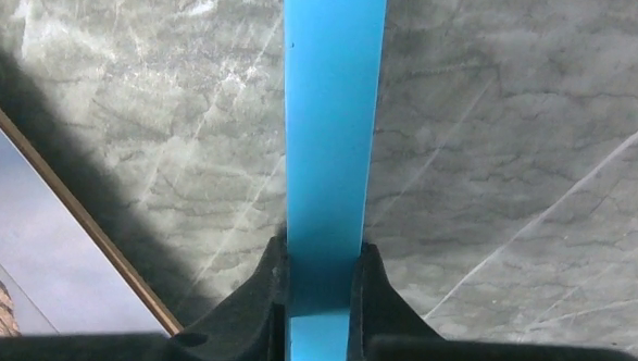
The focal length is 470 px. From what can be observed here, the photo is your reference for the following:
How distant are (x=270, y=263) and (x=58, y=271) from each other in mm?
75

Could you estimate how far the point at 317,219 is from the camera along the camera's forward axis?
0.120m

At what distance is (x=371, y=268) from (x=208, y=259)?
0.218 feet

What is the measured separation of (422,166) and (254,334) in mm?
75

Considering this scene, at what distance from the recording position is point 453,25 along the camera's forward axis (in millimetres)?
110

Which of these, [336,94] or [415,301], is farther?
[415,301]

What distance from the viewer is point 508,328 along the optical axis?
167mm

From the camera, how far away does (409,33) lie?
0.112 meters

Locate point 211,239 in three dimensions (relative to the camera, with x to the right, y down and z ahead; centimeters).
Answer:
(-3.4, 1.9, 15.3)

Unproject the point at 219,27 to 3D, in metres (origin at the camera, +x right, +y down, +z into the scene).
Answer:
(-0.024, -0.037, 0.115)

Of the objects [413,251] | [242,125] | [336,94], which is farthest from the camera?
[413,251]

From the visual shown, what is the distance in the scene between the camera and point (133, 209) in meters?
0.149

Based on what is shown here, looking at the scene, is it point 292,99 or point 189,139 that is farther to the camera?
point 189,139

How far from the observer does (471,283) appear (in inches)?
6.13

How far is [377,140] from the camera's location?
12.9 centimetres

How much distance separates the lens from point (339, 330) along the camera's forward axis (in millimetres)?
141

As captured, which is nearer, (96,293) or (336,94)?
(336,94)

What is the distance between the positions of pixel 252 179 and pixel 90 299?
6.9cm

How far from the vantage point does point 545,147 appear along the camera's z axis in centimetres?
12.5

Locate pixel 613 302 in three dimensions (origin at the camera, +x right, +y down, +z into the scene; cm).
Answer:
(10.3, 4.3, 15.6)

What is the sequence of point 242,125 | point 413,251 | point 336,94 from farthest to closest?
point 413,251
point 242,125
point 336,94

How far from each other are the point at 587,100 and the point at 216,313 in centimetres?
10.3

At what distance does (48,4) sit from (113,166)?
0.148 ft
